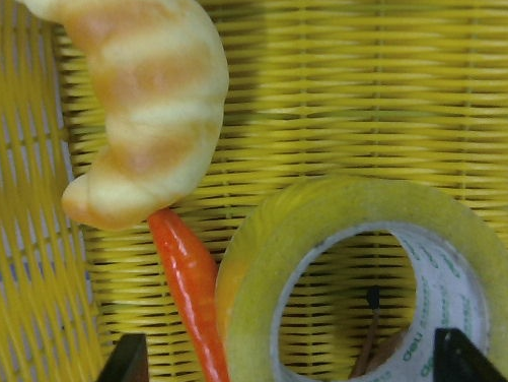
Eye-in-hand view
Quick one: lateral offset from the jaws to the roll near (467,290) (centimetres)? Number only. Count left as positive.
-6.9
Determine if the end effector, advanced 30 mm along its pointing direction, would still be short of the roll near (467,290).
No
